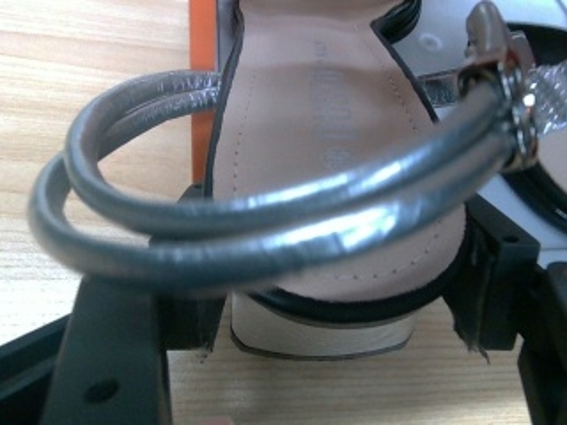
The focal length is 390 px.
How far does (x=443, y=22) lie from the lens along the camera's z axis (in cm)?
20.9

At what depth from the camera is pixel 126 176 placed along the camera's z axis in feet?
0.467

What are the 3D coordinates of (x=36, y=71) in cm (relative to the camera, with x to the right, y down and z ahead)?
(-9.9, -5.6, 15.8)

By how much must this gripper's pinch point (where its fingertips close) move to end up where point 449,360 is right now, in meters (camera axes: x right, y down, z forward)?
(0.047, 0.056, 0.022)

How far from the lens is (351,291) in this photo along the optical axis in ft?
0.213

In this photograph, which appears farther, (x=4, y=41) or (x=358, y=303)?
(x=4, y=41)

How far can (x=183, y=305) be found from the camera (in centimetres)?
7.5

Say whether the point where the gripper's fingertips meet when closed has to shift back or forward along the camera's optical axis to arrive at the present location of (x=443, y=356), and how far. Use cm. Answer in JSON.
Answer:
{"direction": "forward", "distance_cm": 2.2}

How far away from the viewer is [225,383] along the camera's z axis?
11.5 centimetres

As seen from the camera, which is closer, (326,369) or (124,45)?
(326,369)

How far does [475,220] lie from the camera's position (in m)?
0.083

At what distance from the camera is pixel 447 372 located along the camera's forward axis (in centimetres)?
12.7

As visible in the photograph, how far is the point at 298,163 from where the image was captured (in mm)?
82

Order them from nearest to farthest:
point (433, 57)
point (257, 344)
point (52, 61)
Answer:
point (257, 344) < point (52, 61) < point (433, 57)

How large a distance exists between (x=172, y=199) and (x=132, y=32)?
90 mm

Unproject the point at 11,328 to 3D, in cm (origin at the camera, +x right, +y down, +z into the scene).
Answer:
(-7.8, 3.3, 11.4)

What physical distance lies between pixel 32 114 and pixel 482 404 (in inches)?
7.51

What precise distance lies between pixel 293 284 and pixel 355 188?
2.0 centimetres

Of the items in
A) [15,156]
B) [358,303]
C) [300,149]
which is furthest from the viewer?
[15,156]

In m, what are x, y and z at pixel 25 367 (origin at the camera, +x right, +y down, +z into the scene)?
(-0.043, 0.026, 0.066)

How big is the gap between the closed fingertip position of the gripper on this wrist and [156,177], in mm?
68

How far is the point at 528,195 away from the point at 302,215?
132 millimetres

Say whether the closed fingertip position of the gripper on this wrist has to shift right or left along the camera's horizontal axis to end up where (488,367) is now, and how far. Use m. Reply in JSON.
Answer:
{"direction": "right", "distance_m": 0.061}

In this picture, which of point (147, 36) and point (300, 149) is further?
point (147, 36)

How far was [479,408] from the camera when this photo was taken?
12.3 cm

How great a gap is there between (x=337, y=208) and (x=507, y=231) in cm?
3.9
